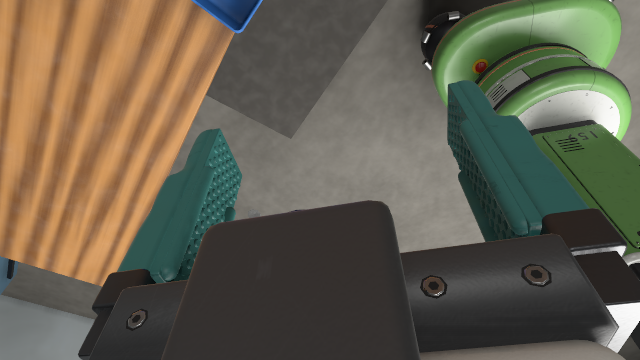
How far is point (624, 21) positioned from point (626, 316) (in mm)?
1683

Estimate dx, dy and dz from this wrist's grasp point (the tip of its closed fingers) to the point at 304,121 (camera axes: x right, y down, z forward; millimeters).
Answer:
(-73, -233, 1394)

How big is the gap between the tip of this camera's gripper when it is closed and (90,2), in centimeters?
53.4

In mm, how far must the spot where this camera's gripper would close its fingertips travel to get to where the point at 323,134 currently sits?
1448

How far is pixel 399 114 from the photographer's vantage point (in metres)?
1.52

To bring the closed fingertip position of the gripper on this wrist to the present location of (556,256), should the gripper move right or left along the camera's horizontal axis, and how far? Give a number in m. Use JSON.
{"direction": "right", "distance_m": 0.037}

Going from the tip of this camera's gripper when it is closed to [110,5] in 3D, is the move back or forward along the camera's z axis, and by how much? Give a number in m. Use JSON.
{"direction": "forward", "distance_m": 0.352}

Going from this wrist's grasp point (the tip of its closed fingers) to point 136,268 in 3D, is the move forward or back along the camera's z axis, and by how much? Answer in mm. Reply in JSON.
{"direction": "back", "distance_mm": 57}

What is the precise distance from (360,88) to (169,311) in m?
1.44

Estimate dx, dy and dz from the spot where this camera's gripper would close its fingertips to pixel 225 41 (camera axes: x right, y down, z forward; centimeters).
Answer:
(-14.9, -18.8, 38.3)

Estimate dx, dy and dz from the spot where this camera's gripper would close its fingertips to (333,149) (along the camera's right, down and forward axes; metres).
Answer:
(0.055, -0.120, 1.489)

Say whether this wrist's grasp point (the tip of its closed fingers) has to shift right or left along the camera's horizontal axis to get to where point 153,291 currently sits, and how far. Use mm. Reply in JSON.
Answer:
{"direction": "left", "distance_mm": 44}

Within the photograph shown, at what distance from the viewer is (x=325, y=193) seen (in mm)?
1823

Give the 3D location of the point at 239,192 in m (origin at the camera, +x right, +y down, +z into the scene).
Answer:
(-0.409, 0.064, 1.825)

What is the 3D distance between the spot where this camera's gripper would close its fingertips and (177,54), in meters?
0.49

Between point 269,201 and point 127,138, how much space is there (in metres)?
1.23

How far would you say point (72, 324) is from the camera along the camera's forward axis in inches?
101.38

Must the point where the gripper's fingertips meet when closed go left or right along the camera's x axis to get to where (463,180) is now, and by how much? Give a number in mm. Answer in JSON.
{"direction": "right", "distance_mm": 46}

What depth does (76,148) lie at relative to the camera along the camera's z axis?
26.44 inches

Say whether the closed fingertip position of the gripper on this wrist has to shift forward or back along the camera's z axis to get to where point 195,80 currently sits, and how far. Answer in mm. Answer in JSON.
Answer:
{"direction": "forward", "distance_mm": 424}
